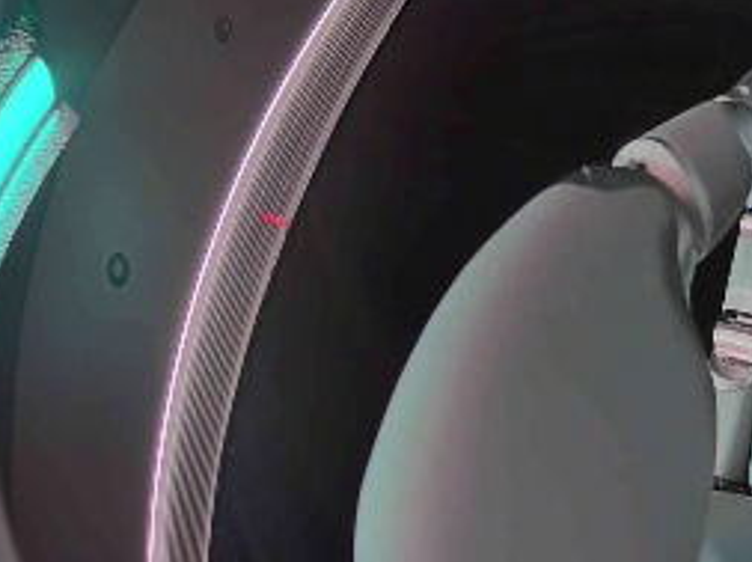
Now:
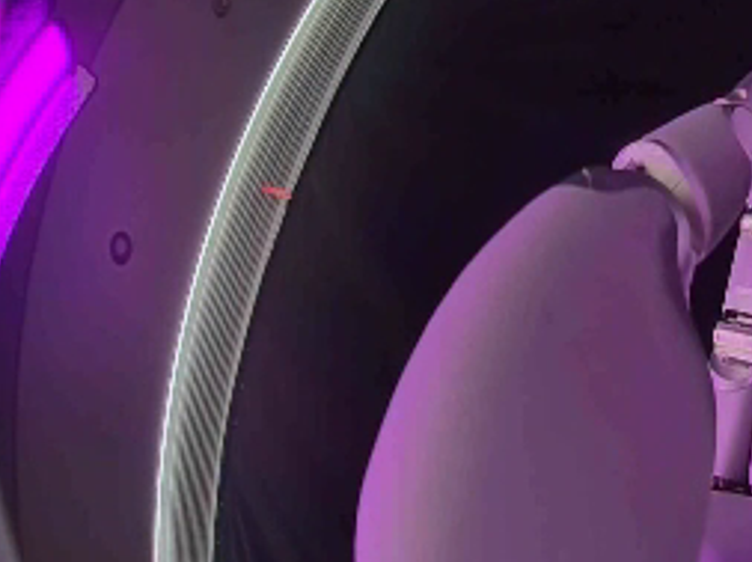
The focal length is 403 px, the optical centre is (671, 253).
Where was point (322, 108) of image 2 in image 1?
[323, 138]
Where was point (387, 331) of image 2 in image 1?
[383, 374]
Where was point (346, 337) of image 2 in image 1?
[341, 376]
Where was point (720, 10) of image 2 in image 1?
[726, 49]
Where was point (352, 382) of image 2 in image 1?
[346, 422]
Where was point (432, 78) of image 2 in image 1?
[432, 114]
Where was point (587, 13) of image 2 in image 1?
[588, 50]
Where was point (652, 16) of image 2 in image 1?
[655, 55]
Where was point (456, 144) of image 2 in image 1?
[454, 183]
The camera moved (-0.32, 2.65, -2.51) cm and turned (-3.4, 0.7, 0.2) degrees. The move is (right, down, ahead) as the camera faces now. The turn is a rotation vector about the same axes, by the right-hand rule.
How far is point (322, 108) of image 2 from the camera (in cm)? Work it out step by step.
Same point in image 1: (323, 138)
Lens distortion: too large to triangulate
Depth by eye ~ 100.0 cm
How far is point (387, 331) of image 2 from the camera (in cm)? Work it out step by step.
Same point in image 1: (383, 374)
Lens distortion: too large to triangulate
Depth by eye ~ 67.4 cm
